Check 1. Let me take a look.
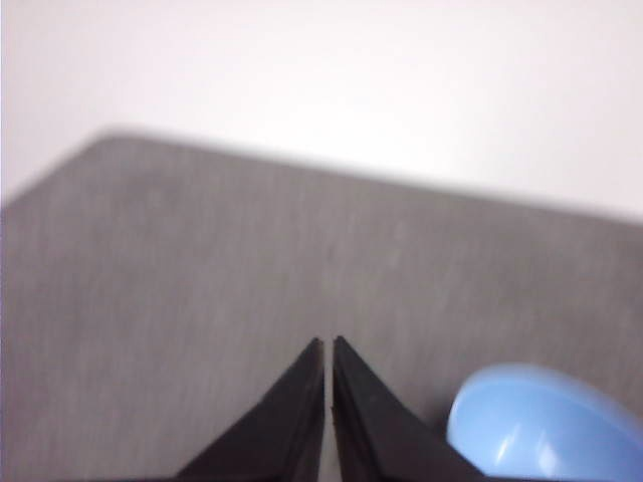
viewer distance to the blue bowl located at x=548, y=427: 31.7 cm
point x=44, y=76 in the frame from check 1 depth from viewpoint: 65.7 cm
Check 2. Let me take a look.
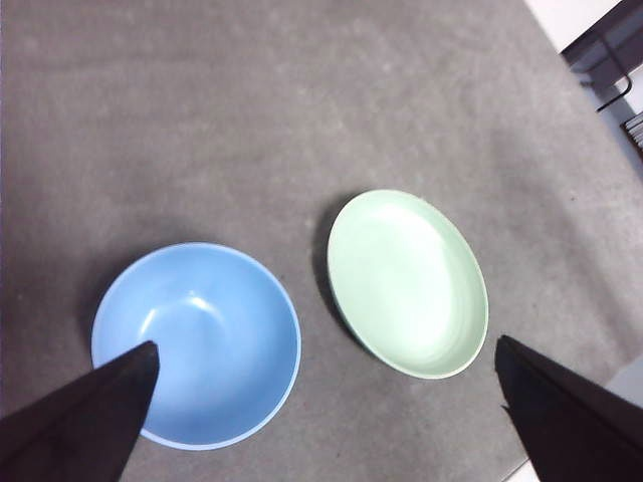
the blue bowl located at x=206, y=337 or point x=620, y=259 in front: the blue bowl located at x=206, y=337
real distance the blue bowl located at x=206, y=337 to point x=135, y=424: 25.6 cm
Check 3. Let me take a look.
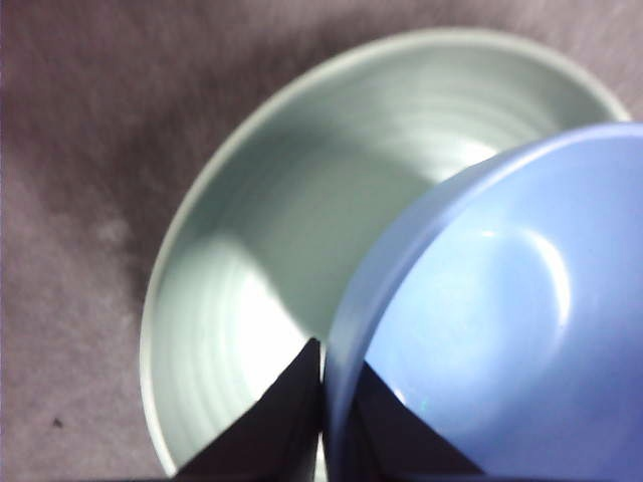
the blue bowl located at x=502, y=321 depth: 16.9 cm
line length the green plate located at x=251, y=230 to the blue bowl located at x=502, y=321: 9.8 cm
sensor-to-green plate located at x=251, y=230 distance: 15.0 cm
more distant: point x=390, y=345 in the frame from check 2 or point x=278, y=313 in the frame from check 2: point x=390, y=345 in the frame from check 2
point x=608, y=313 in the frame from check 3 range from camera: 15.9 cm
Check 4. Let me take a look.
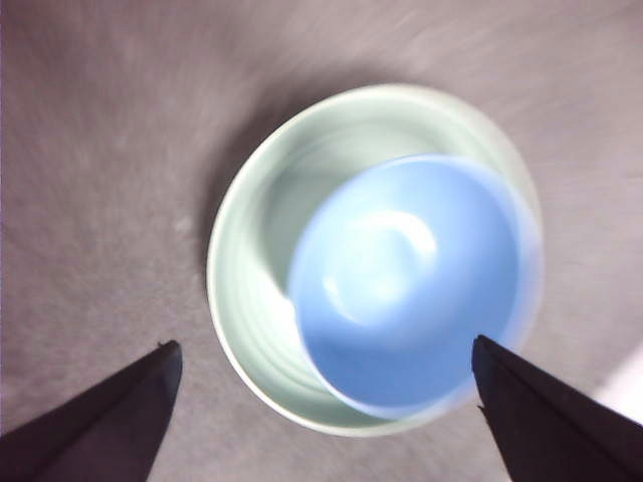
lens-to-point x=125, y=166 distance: 24.5 cm
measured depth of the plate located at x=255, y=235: 25.8 cm
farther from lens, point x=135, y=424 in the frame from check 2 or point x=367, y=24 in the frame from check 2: point x=367, y=24 in the frame from check 2
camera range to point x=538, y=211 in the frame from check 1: 75.4 cm
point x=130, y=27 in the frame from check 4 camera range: 23.4 cm
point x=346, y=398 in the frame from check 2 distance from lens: 39.8 cm
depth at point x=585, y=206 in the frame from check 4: 33.4 cm
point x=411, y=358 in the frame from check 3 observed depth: 16.2 cm
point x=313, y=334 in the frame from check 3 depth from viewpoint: 17.0 cm
